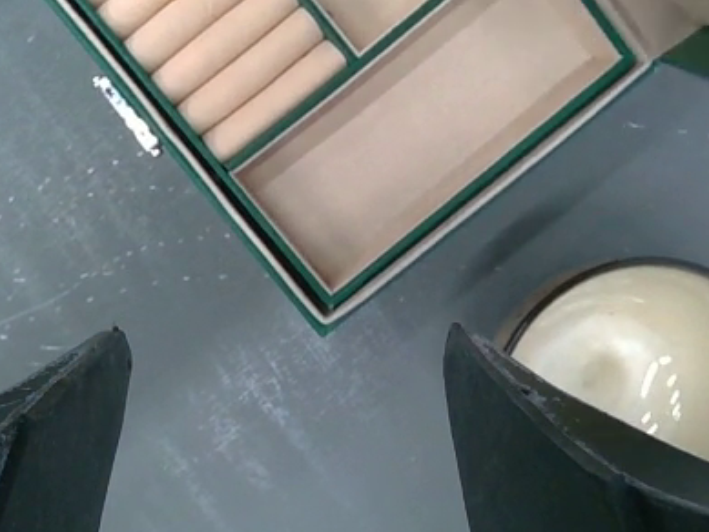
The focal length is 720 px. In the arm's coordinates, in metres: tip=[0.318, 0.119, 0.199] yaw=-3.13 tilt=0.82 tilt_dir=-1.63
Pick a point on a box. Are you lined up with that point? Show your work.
Box: pixel (363, 11)
Spot straight below the gripper: (260, 269)
Gap right in the picture ≈ 0.038 m
Gap up in the picture ≈ 0.109 m
Picture right, in the arm's axes = (cos(yaw), sin(yaw)) = (cos(-3.13), sin(-3.13)) = (-1.000, -0.012)
Picture up, in the arm's axes = (-sin(yaw), cos(yaw)) = (0.012, -1.000)
Move = gap right · picture right + gap up · picture up = 0.038 · (-1.000, -0.012) + 0.109 · (0.012, -1.000) = (-0.037, -0.109) m
Target = tip + move = (0.318, 0.119) + (-0.037, -0.109) = (0.281, 0.010) m
Distance to move = √((-0.037)² + (-0.109)²) = 0.115 m
Lined up (within 0.02 m)? 0.115 ≥ 0.02, so no
